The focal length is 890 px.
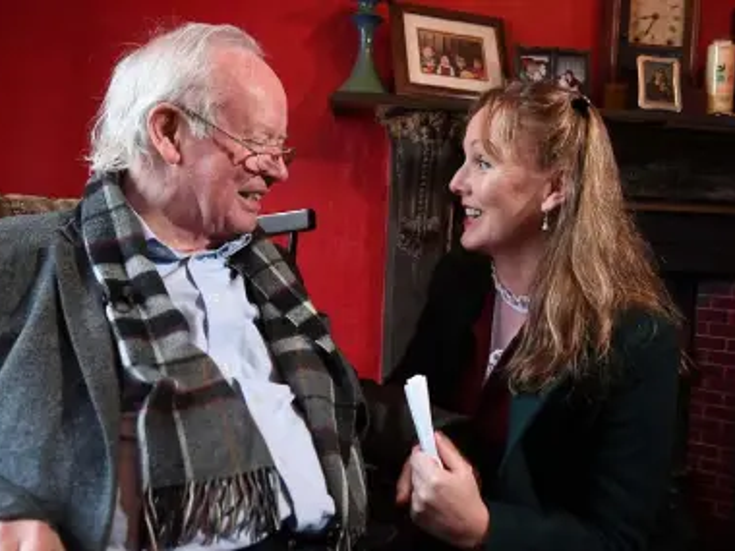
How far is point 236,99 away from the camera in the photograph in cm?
120

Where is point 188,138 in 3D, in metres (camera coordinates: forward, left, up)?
(1.21, 0.25, 0.19)

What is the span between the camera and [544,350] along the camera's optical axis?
1396 mm

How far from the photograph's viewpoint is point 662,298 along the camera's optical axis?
1.56 metres

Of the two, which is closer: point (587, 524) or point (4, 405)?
point (4, 405)

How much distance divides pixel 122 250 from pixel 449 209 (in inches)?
55.6

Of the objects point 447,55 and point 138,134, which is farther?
point 447,55

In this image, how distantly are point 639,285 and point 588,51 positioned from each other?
1251 millimetres

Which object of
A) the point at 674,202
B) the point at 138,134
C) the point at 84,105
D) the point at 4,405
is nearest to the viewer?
the point at 4,405

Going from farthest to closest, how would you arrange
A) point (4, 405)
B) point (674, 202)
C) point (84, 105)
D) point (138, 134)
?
point (674, 202)
point (84, 105)
point (138, 134)
point (4, 405)

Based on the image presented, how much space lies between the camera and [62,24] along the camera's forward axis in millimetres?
2203

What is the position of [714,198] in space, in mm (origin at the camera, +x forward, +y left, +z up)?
(2664, -1004, 225)

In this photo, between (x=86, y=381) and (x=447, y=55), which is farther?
(x=447, y=55)

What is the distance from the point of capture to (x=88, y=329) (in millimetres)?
1064

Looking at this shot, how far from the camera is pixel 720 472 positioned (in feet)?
9.86

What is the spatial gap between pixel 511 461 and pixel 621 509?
0.17 metres

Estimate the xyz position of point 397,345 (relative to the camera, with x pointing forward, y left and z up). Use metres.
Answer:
(2.44, -0.08, -0.19)

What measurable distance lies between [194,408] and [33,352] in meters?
0.20

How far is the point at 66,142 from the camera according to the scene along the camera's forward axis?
222cm

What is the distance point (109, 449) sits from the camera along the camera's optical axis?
996 millimetres

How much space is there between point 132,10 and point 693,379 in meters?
1.76

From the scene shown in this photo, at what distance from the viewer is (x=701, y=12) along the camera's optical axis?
270 cm

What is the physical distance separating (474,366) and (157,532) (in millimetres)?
818
